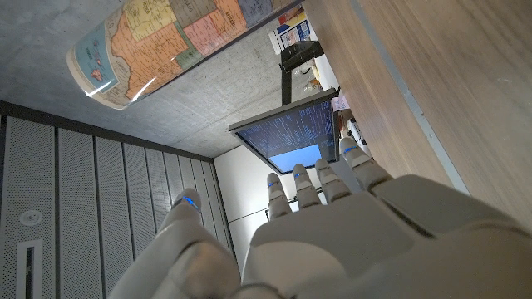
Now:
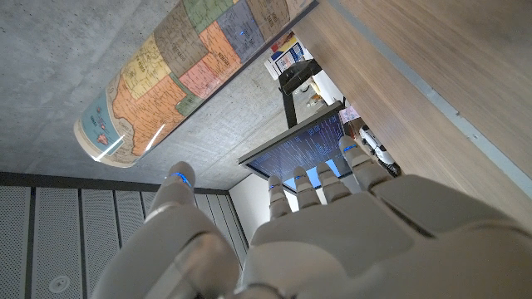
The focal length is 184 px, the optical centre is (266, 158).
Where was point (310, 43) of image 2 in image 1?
[317, 24]
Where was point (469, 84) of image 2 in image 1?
[433, 89]
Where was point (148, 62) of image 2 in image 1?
[153, 4]
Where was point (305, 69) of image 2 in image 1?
[308, 49]
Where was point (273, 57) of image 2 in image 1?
[279, 30]
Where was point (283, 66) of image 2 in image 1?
[288, 42]
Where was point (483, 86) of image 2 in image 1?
[442, 93]
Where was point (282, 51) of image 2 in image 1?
[289, 25]
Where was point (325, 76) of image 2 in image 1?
[325, 61]
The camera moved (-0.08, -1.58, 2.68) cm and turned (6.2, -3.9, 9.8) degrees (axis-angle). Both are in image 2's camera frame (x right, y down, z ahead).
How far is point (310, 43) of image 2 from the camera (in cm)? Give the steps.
Same point in image 1: (317, 24)
Lens distortion: small, but non-square pixels can throw off triangulation
Estimated depth ≈ 51.4 cm
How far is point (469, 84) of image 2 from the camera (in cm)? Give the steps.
Same point in image 1: (433, 89)
Lens distortion: small, but non-square pixels can throw off triangulation
Estimated depth ≈ 15.4 cm
